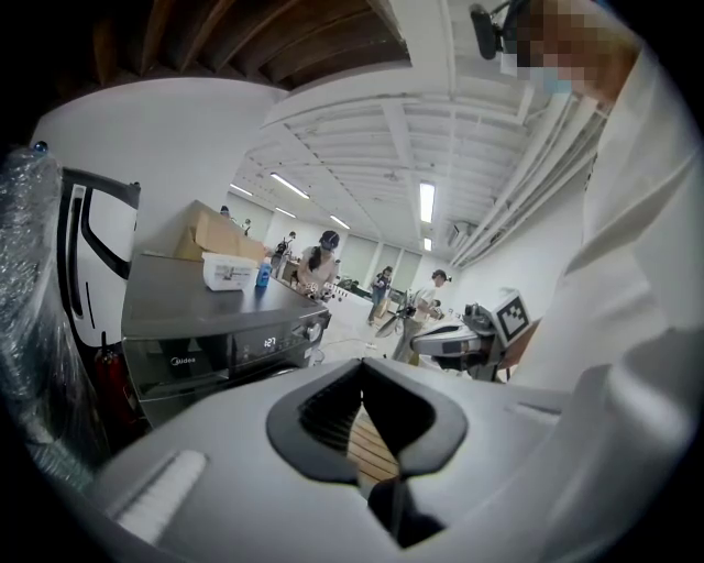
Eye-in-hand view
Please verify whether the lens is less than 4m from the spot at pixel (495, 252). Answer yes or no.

yes

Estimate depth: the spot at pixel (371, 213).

around 4137mm

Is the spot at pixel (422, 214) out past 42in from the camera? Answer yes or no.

yes

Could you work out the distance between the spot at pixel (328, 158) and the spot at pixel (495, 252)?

around 3144mm

